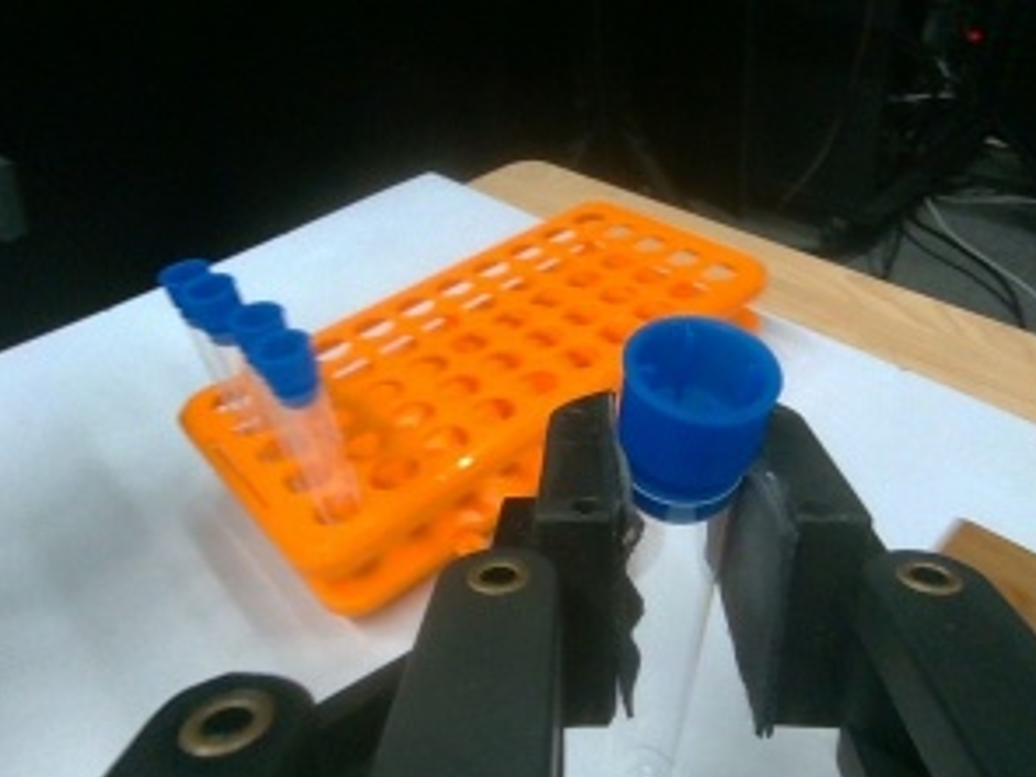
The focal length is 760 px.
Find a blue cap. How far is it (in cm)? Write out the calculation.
Position in the image: (701, 390)
Endpoints: (688, 518), (707, 319)
Size in the image = √((707 − 688)² + (518 − 319)²) = 200 px
Real size ≈ 2.3 cm
Distance = focal length × real size ÷ size in the image = 760 × 2.3 ÷ 200 = 8.7 cm
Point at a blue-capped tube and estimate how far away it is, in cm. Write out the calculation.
Position in the image: (281, 358)
Endpoints: (278, 436), (331, 417)
Size in the image = √((331 − 278)² + (436 − 417)²) = 56 px
Real size ≈ 1.7 cm
Distance = focal length × real size ÷ size in the image = 760 × 1.7 ÷ 56 = 23.1 cm
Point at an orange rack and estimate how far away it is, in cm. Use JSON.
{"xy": [453, 365], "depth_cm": 31.7}
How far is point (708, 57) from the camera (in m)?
1.418
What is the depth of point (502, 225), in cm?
51.7
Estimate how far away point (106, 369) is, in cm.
42.3
